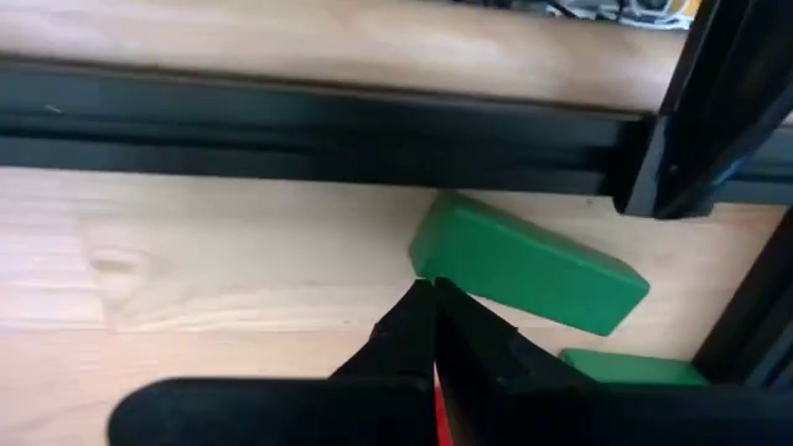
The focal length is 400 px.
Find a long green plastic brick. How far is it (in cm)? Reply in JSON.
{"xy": [511, 262], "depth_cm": 11.6}
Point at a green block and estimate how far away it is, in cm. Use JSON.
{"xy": [610, 367], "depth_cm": 15.4}
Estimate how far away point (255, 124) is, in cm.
8.3
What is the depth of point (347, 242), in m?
0.119
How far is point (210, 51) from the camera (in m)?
0.092
